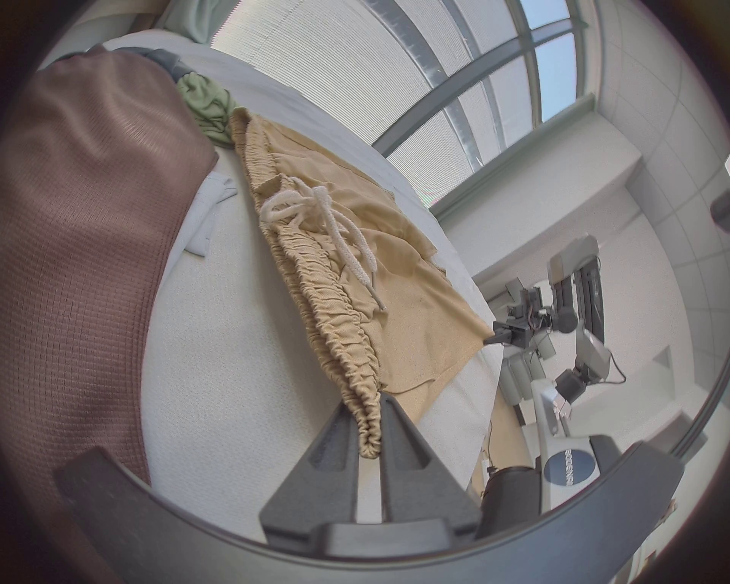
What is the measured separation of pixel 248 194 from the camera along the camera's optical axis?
152 mm

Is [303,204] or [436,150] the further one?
[436,150]

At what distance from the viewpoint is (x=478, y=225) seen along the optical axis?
181.9 centimetres

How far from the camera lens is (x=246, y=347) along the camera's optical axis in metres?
0.10

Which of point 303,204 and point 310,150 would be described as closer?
point 303,204

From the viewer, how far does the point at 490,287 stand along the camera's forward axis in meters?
2.26

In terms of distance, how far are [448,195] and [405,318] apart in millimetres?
2058

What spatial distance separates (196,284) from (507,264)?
254.7 centimetres

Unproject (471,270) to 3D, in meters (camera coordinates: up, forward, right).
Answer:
(0.237, 1.872, 1.102)

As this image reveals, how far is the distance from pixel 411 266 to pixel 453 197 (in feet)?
6.42

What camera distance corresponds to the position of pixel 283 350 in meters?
0.11

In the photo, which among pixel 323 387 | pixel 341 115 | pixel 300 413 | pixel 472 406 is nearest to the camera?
pixel 300 413

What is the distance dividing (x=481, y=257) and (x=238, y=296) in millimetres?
2167

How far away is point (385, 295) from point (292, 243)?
13.8cm

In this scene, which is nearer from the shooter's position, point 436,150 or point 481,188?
point 436,150

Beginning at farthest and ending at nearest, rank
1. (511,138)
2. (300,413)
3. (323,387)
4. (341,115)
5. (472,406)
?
(511,138) > (341,115) > (472,406) > (323,387) > (300,413)

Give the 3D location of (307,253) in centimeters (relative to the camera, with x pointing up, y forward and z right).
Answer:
(2.3, 11.1, -3.3)

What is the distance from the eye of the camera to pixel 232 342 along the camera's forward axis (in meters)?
0.09

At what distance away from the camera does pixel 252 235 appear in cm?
13.8

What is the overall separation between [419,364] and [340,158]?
1.311ft

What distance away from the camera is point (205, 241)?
104mm

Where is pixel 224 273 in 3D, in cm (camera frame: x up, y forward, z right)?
(1.2, 10.7, -8.8)

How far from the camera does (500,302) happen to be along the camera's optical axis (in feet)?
6.91
